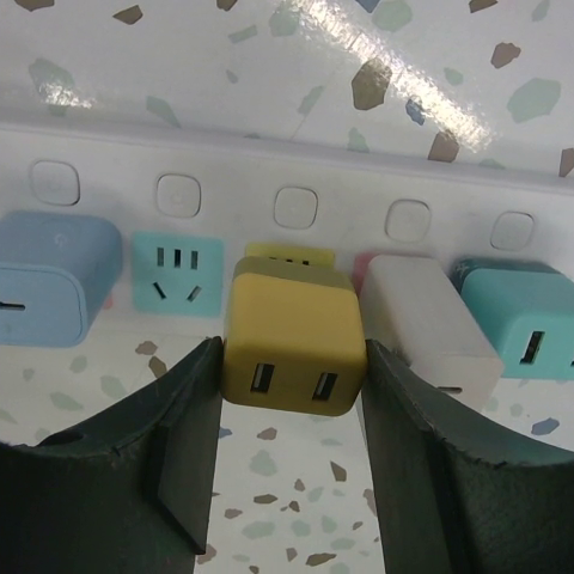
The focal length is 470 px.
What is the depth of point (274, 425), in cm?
25.4
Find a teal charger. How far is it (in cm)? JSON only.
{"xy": [549, 331], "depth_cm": 14.6}
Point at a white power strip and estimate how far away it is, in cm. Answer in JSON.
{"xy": [382, 203], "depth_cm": 17.1}
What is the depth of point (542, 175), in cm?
19.5
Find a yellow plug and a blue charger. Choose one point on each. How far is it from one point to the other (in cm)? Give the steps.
Yellow plug: at (294, 346), depth ~ 12.9 cm
Blue charger: at (31, 281), depth ~ 13.1 cm
Gap in the image plane ~ 7.6 cm
Depth gap = 13.1 - 12.9 = 0.2 cm
Total distance = sqrt(gap in the image plane**2 + depth gap**2) = sqrt(7.6**2 + 0.2**2) = 7.6 cm
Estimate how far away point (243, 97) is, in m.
0.179
